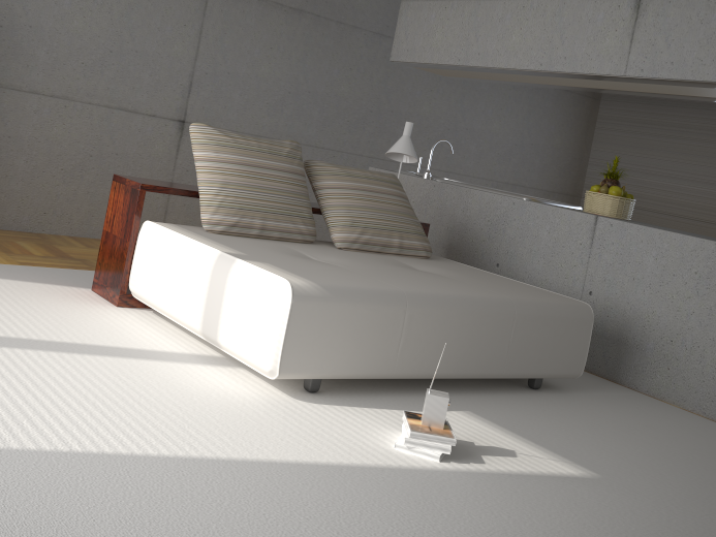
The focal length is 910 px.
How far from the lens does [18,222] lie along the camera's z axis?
283 inches

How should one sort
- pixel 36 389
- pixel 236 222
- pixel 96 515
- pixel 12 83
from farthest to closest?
pixel 12 83
pixel 236 222
pixel 36 389
pixel 96 515

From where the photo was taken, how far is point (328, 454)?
3.52m

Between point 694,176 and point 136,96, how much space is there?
6152 mm

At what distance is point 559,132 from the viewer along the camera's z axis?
35.3 ft

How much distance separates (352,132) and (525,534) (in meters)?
6.25

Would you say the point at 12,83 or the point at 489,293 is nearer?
the point at 489,293

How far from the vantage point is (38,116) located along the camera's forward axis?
708cm

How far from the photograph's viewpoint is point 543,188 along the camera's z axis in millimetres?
10806

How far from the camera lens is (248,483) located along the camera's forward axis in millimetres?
3088

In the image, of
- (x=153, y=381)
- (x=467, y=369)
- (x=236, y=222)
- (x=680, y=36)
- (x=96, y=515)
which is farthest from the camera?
(x=680, y=36)

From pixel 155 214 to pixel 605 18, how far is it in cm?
407

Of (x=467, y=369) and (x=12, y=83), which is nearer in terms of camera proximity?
(x=467, y=369)

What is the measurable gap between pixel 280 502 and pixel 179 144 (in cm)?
535

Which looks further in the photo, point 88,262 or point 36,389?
point 88,262

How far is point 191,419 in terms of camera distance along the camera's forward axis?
3.60m

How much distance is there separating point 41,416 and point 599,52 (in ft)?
14.6

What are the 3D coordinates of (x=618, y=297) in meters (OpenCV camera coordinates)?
(1.68, 0.19, 5.94)

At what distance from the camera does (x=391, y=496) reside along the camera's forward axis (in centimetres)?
323

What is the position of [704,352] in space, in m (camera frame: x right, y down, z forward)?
(2.03, 0.49, 5.46)

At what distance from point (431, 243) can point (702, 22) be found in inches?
107

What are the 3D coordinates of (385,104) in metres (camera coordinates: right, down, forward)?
(0.28, -1.65, 9.11)

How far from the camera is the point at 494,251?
268 inches
